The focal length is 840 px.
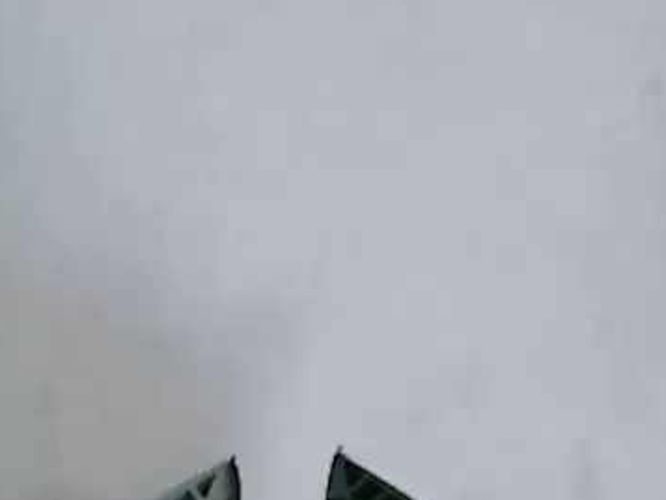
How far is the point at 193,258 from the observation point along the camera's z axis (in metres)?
0.161

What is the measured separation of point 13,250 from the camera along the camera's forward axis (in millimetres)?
159

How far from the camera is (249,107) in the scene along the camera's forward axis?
17.1 cm

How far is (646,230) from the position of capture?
17.2 centimetres

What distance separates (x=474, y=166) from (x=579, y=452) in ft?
0.194

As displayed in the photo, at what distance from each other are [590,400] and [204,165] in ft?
0.287

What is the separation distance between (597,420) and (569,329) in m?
0.018

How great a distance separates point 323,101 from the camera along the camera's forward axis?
0.568 feet

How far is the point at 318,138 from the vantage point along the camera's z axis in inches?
6.72

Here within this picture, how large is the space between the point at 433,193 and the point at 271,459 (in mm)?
61

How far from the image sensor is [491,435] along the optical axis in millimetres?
158

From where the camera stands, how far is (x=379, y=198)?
0.169 metres

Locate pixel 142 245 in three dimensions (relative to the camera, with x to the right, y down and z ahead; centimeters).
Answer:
(-3.7, -0.1, 16.1)

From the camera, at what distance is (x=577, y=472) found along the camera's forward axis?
158 mm

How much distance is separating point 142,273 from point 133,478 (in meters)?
0.039

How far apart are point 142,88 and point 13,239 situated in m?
0.039

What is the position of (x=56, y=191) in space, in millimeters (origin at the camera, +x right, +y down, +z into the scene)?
(-54, -11, 163)

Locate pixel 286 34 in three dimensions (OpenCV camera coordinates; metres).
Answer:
(-0.010, -0.044, 0.176)
